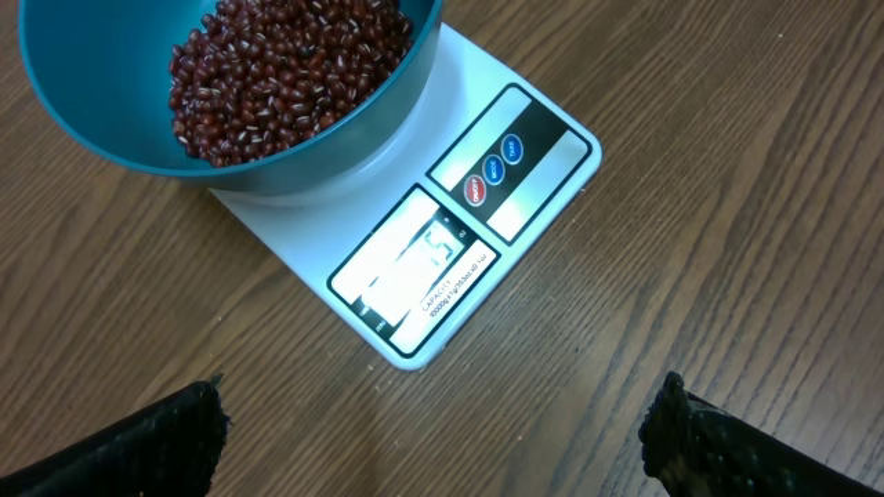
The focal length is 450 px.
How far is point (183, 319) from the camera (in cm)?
24.3
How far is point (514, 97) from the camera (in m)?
0.23
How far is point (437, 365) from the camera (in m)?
0.22
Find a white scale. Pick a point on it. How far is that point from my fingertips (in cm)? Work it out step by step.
Where the fingertips would meet: at (439, 408), depth ≈ 9.5 cm
White scale: at (404, 239), depth ≈ 22.1 cm
Ahead = object depth − fingertip depth = 22.1 − 9.5 = 12.6 cm
Right of the fingertips ≈ -1.9 cm
Down from the fingertips ≈ -3.9 cm
Distance = √(ahead² + right² + down²) = √(12.6² + (-1.9)² + (-3.9)²) = 13.3 cm
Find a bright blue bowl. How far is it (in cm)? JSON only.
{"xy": [97, 42], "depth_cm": 19.5}
